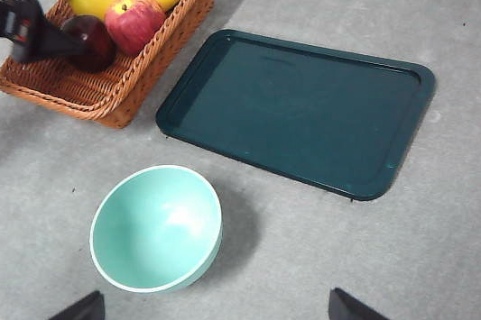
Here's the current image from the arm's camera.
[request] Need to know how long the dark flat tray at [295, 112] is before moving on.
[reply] Around 10.7 inches, longest side.
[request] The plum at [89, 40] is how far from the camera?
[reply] 19.1 inches or so.
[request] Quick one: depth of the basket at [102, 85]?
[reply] 20.5 inches from the camera.
